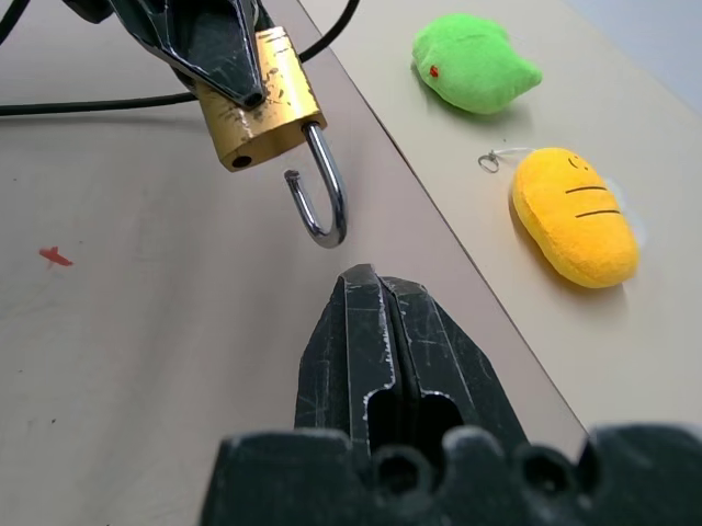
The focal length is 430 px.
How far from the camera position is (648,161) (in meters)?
0.38

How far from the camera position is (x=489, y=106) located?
0.33 metres

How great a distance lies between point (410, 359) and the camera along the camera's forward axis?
0.07m

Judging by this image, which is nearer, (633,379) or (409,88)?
(633,379)

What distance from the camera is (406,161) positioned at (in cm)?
29.8

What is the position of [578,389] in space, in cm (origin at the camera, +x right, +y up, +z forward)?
(12.4, -6.9, 23.2)

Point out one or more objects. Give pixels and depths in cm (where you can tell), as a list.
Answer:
- silver shackle (319, 196)
- brass padlock (260, 104): 8.8 cm
- thin wire ring (489, 161)

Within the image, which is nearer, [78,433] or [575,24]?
[78,433]

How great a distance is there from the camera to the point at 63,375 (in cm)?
16.9

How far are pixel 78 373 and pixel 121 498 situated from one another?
5.1 cm

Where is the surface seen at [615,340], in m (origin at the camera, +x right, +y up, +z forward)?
(0.159, -0.047, 0.255)

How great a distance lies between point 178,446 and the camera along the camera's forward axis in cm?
16.7

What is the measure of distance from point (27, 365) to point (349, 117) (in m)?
0.24

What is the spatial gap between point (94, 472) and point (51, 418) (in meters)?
0.03

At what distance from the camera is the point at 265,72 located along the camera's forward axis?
8.9 centimetres

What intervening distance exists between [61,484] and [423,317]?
15.4 centimetres

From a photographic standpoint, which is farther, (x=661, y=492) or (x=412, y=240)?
(x=412, y=240)

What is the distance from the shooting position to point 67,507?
147mm
